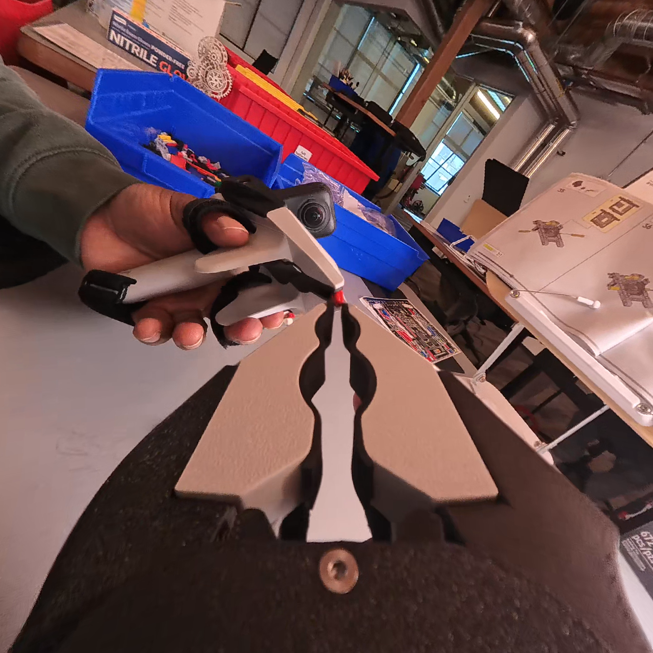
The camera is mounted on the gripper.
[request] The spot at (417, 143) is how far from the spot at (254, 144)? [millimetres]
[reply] I get 3155 mm.
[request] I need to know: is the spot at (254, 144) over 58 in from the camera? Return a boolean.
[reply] false
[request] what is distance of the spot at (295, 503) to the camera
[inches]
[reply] It's 2.9 in away.
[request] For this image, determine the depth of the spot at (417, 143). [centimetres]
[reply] Estimated at 328.3 cm.
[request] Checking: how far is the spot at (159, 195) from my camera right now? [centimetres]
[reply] I'd estimate 21.1 cm.
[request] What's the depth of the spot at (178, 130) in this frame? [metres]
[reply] It's about 0.646 m away.
